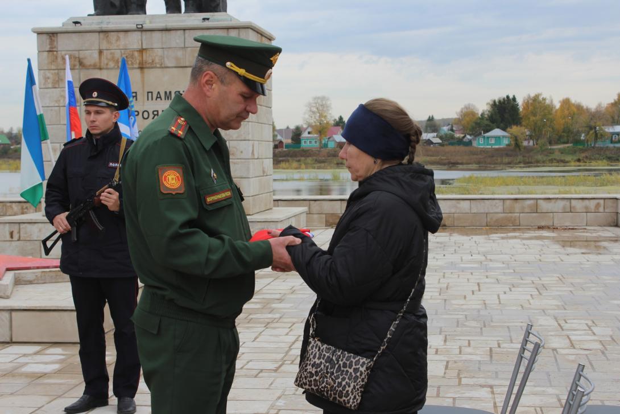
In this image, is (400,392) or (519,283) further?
(519,283)

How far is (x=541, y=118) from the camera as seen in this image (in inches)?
1949

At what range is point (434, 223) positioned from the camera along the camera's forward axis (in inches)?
102

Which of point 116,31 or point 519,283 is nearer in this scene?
point 519,283

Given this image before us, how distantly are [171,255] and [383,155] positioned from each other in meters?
0.80

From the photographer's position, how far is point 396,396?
2.47 metres

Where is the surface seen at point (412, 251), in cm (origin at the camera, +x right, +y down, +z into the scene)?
(34, 15, 250)

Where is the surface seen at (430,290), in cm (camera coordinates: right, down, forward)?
(137, 95, 861)

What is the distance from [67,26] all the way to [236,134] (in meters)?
3.23

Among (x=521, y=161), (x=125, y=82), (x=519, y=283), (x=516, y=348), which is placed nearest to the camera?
(x=516, y=348)

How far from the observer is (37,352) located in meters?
5.96

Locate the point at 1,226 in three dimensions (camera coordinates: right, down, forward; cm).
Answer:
(-470, 30, 1149)

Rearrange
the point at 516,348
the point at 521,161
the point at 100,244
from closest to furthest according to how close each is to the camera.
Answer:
the point at 100,244 < the point at 516,348 < the point at 521,161

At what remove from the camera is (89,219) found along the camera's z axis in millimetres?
4414

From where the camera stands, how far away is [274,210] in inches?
515

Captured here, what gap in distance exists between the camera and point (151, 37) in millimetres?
11648

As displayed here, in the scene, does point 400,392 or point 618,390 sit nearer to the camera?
point 400,392

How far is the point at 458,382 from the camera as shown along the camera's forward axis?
5102mm

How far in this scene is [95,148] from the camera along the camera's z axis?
4543 millimetres

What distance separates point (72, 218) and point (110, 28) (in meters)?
8.01

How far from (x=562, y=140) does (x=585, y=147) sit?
2763 mm

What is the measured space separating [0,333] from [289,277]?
4153mm

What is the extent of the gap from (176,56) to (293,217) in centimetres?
335
